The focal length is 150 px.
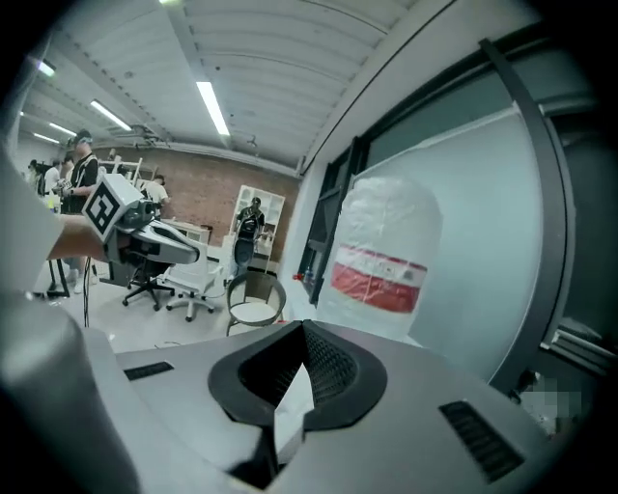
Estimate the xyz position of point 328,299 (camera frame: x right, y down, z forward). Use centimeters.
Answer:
(5.0, 12.1, 33.8)

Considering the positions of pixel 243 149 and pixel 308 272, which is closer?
pixel 308 272

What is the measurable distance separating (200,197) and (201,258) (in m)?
2.582

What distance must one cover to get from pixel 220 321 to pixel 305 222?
194.2 cm

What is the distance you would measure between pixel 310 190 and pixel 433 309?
2367 mm

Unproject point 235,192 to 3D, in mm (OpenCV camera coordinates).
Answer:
(-1669, -1303, 3033)

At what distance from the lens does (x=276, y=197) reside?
3.098m

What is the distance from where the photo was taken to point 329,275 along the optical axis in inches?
14.20

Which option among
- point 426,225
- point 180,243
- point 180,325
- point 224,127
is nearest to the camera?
point 180,243

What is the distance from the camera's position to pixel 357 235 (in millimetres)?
293

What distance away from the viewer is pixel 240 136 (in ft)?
7.712

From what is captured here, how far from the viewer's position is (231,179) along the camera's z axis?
9.691 feet

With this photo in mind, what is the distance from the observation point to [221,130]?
1.731 meters

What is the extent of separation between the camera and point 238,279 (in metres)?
1.310

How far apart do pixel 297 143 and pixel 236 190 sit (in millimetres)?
1719

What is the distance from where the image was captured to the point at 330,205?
87.29 inches

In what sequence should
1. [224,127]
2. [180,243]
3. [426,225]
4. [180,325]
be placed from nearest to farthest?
[180,243]
[426,225]
[180,325]
[224,127]

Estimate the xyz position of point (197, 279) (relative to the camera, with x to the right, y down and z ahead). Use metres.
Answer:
(-1.077, 0.295, 1.215)

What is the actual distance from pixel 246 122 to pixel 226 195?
5.412 feet

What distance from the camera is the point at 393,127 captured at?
1096mm

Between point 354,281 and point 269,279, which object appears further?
point 269,279

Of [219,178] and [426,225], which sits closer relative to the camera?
[426,225]

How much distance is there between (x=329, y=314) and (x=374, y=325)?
0.352ft
